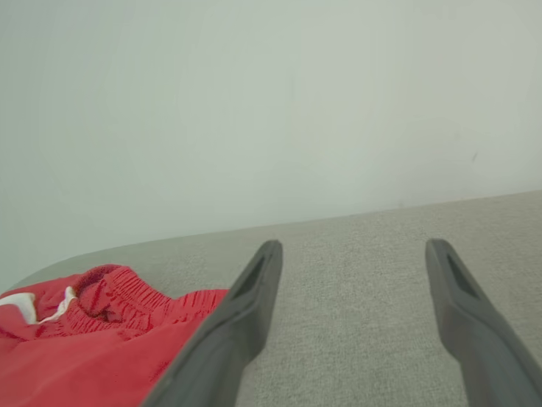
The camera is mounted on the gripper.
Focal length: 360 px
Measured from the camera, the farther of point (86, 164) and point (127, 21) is point (86, 164).
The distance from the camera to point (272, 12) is 49 centimeters.
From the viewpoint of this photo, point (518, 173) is 52 centimeters away.
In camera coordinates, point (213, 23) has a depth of 50 centimeters.
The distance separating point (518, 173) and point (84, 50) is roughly 65 centimeters.
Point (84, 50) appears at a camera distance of 53 centimeters.
